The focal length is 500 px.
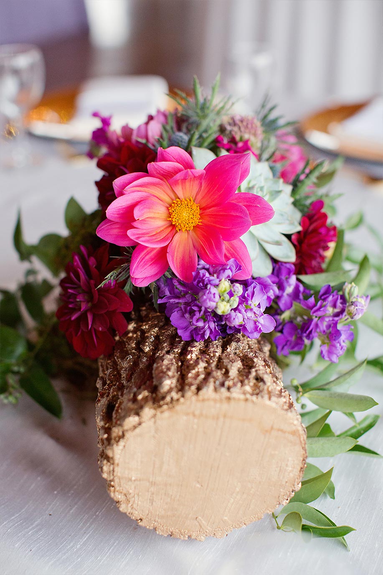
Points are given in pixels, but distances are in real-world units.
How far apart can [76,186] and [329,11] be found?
189 centimetres

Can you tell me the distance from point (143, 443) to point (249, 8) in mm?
2743

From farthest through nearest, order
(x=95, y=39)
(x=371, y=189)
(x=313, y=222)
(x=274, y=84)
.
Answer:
(x=95, y=39) > (x=274, y=84) > (x=371, y=189) > (x=313, y=222)

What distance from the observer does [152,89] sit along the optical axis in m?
1.16

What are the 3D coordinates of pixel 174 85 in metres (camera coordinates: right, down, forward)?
(-0.05, -0.55, 1.35)

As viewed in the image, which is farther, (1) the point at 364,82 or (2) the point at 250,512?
(1) the point at 364,82

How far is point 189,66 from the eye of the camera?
3.24 metres

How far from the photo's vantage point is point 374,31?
7.63ft

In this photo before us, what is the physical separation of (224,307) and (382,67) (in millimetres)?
2405

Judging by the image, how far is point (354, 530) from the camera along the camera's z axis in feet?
1.48

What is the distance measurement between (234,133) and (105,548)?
45cm

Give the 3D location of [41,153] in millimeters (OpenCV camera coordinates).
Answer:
(-346, -310, 1149)

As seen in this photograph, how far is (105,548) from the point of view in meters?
0.45

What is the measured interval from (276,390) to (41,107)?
103cm

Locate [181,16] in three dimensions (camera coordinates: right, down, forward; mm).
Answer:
(-72, -2041, 3738)

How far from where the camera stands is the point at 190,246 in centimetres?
44

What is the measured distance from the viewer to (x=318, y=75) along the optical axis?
97.8 inches

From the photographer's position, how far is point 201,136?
0.57 m

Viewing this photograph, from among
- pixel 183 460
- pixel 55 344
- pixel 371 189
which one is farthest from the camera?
pixel 371 189

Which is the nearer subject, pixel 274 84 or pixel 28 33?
pixel 274 84

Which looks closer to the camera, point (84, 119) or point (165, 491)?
point (165, 491)

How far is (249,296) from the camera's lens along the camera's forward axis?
0.44m

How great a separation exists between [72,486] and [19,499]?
0.17 feet
